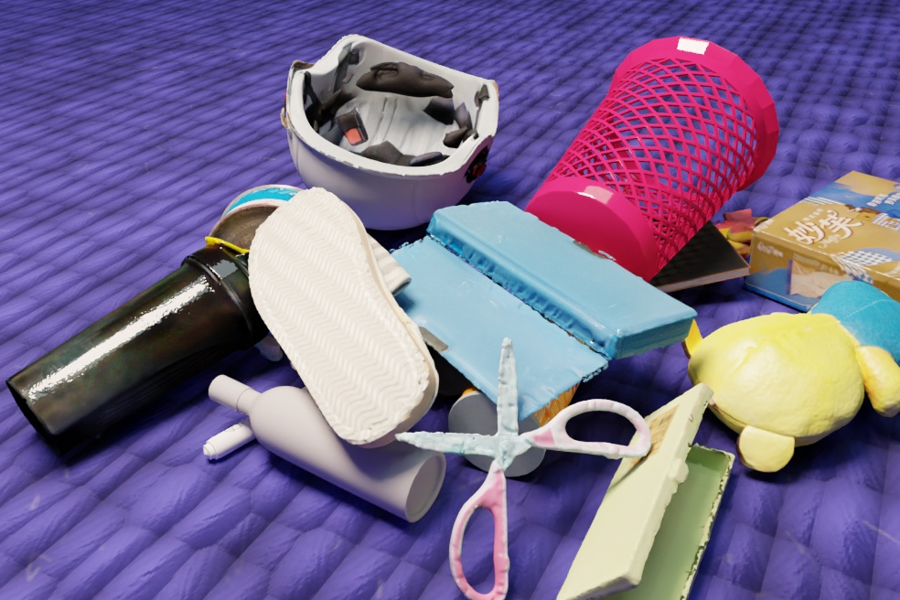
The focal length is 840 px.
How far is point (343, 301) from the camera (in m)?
0.61
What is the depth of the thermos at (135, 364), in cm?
69.2
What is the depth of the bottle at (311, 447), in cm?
61.7
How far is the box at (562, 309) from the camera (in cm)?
65.9
